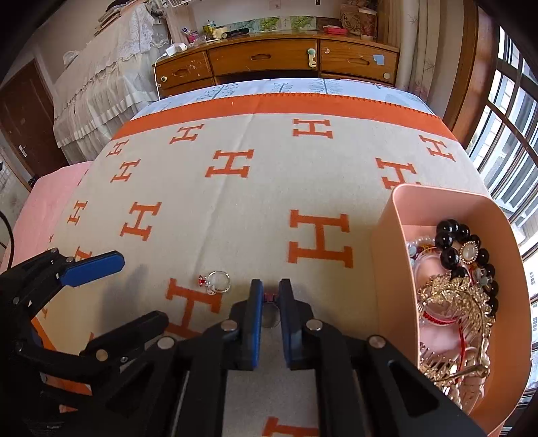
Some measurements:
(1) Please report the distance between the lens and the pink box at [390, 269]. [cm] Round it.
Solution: 10 cm
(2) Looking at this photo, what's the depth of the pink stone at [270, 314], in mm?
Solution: 123 mm
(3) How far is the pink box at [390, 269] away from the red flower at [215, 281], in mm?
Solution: 114 mm
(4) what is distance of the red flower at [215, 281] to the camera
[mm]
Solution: 139 mm
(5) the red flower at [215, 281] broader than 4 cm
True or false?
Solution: false
